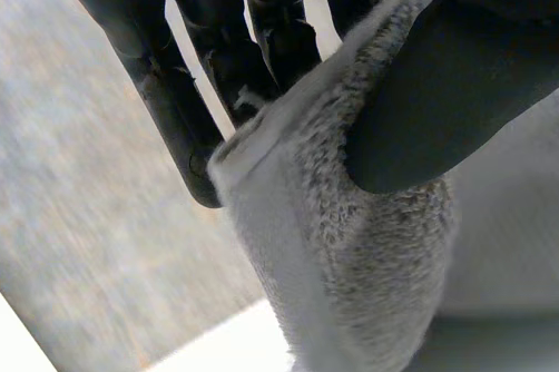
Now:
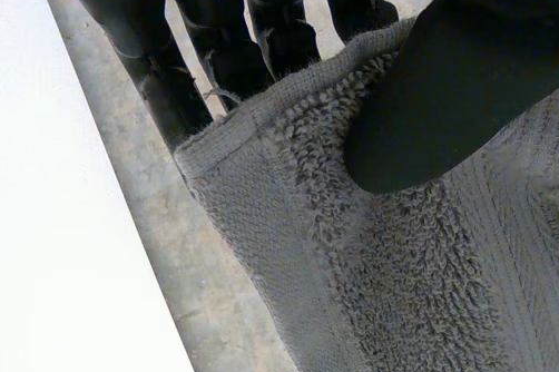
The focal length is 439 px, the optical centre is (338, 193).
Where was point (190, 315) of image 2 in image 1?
[43, 311]
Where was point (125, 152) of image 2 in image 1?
out of view
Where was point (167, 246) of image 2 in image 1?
[0, 238]
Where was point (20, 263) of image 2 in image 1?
out of view
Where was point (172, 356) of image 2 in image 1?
[20, 361]
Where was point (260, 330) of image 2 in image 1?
[130, 312]
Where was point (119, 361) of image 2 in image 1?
out of view
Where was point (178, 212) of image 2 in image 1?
[7, 196]
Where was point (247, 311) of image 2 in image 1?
[112, 294]
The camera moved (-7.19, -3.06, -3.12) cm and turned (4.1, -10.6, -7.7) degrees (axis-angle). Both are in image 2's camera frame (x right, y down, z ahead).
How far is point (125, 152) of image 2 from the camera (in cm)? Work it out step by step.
Same point in image 1: out of view, so can't triangulate
Depth ≈ 62.5 cm
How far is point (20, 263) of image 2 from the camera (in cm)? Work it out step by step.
Same point in image 1: out of view, so can't triangulate
Depth ≈ 36.7 cm
